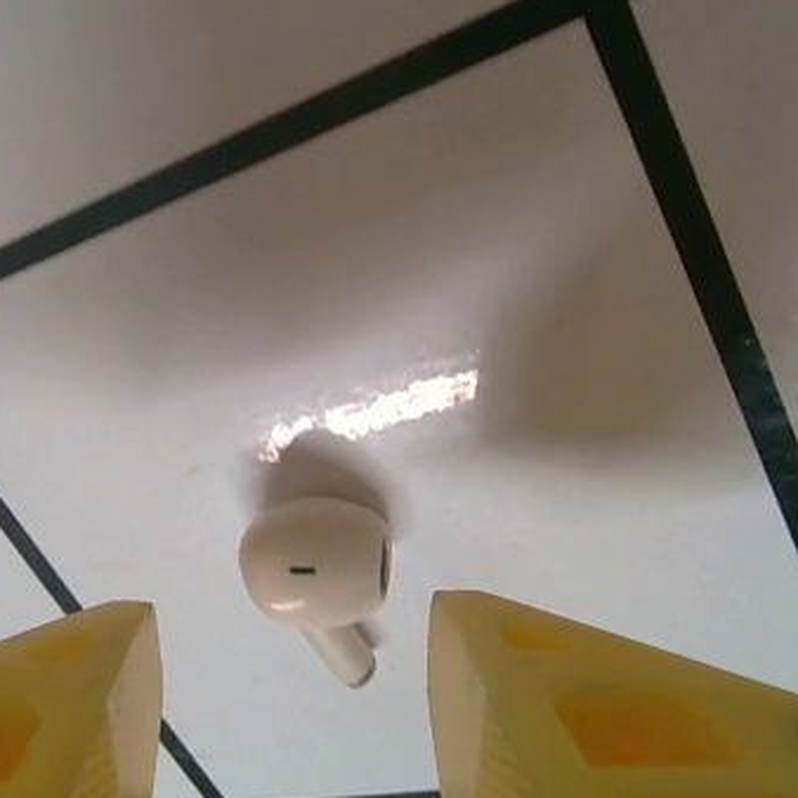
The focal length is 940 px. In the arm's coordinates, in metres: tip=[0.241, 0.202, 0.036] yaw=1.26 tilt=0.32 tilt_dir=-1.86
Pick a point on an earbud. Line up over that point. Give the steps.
Earbud: at (315, 553)
Where the gripper would land: (345, 514)
Gap right in the image ≈ -0.004 m
Gap up in the image ≈ -0.005 m
Image right, in the arm's axes = (cos(yaw), sin(yaw)) = (cos(1.26), sin(1.26)) = (0.306, 0.952)
Image up, in the arm's axes = (-sin(yaw), cos(yaw)) = (-0.952, 0.306)
Move = gap right · image right + gap up · image up = -0.004 · (0.306, 0.952) + (-0.005) · (-0.952, 0.306) = (0.004, -0.005) m
New position = tip + move = (0.241, 0.202) + (0.004, -0.005) = (0.245, 0.197) m
Length of the move = √(0.004² + (-0.005)²) = 0.006 m
Lined up before the move (within 0.02 m)? 0.006 < 0.02, so yes
